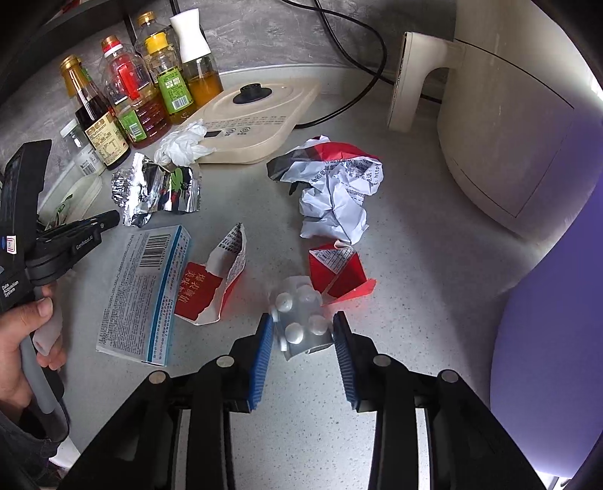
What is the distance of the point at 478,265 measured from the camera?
137 millimetres

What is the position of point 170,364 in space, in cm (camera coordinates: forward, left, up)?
(12.6, 8.8, -7.1)

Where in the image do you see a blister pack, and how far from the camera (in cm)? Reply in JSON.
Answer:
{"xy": [302, 320], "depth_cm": 11.3}

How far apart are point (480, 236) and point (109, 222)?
354 millimetres

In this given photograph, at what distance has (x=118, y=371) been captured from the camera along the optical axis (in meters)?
0.12

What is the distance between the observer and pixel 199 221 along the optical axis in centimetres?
18.6

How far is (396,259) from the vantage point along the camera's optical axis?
5.85 inches

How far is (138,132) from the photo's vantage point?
26.8 cm

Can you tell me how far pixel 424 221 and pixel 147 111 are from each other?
41.4 cm

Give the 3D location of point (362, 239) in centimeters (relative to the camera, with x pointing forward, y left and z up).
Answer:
(15.9, -4.3, 1.3)

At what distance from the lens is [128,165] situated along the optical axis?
278 mm

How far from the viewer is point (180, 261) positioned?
0.513 feet

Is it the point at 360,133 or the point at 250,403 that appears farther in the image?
the point at 360,133

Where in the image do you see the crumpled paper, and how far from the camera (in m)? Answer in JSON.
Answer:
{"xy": [335, 188], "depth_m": 0.131}

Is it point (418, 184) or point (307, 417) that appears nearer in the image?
point (307, 417)

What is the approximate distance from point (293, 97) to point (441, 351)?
0.30 m

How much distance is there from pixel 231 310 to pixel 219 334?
0.70 inches

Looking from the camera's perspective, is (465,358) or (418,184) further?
(418,184)

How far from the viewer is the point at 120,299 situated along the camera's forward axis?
0.13 meters
